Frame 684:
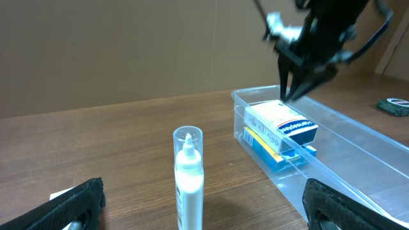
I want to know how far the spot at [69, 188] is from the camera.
Around 320 mm

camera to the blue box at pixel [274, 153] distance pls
Around 320 mm

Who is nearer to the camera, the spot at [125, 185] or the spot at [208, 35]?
The spot at [125, 185]

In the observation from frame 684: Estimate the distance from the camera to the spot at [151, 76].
Around 584 mm

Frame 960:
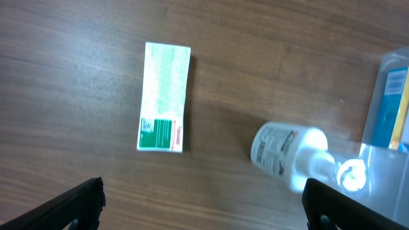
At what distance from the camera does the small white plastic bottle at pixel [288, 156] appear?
Around 191 mm

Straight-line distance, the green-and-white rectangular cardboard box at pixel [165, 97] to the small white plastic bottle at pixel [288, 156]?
Around 140 mm

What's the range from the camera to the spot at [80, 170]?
Around 249 mm

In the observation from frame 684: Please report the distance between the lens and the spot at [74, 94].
Around 537 mm

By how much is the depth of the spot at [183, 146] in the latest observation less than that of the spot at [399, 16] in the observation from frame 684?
530 mm

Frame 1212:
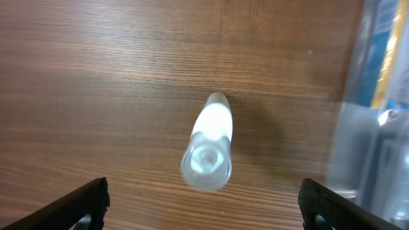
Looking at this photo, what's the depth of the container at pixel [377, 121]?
Around 237 mm

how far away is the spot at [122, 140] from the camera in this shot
Around 275 mm

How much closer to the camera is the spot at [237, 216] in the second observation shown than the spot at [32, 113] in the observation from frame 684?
243 mm

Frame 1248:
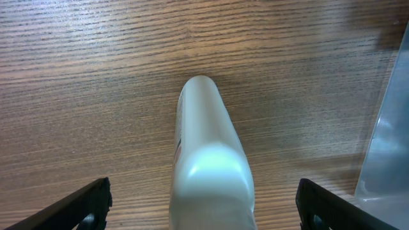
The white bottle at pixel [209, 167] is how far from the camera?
Around 67 mm

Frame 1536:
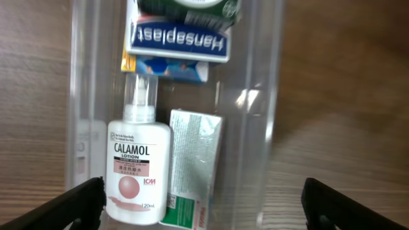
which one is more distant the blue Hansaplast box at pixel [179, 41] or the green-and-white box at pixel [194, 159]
The green-and-white box

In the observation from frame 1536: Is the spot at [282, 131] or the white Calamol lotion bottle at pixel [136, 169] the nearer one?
The white Calamol lotion bottle at pixel [136, 169]

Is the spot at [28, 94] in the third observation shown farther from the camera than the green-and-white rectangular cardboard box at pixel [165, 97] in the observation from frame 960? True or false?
True

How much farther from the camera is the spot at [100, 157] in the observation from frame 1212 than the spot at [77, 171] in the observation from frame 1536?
73 mm

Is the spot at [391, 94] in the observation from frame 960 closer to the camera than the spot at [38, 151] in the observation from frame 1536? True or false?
False

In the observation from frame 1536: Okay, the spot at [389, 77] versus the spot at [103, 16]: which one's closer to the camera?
The spot at [103, 16]

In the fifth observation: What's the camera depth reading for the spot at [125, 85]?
Around 214 mm

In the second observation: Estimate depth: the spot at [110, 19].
Around 248 mm

